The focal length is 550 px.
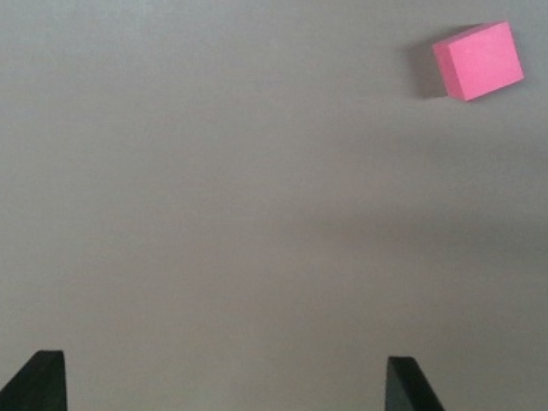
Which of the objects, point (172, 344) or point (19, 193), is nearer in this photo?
point (19, 193)

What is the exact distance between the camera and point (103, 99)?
2.002 feet

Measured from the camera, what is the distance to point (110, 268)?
66.7cm

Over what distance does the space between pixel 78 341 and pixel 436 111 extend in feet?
1.70

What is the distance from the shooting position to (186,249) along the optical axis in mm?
657

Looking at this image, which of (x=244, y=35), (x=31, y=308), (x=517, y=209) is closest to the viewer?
(x=244, y=35)

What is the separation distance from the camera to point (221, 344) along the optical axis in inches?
27.18

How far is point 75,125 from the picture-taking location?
0.62m

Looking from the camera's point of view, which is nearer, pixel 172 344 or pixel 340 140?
pixel 340 140

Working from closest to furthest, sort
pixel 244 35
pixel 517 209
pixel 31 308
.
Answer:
pixel 244 35
pixel 517 209
pixel 31 308

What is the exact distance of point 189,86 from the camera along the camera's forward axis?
0.60 metres

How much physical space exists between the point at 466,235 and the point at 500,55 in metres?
0.21

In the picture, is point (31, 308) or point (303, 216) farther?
point (31, 308)

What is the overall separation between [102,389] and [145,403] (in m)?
0.06

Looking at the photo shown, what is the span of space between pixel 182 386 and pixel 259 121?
0.36m

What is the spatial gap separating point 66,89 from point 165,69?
0.12m

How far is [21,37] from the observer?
1.948 feet

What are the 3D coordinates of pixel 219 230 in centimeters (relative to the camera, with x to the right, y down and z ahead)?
(-6.5, 2.9, 64.8)

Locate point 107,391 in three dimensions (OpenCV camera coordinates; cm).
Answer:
(-21.7, 24.3, 71.6)

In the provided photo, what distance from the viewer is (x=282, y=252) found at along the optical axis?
0.65 meters

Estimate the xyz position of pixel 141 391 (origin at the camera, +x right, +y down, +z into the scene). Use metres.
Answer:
(-0.172, 0.242, 0.714)

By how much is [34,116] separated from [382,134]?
39.8cm

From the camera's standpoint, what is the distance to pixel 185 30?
0.59 meters
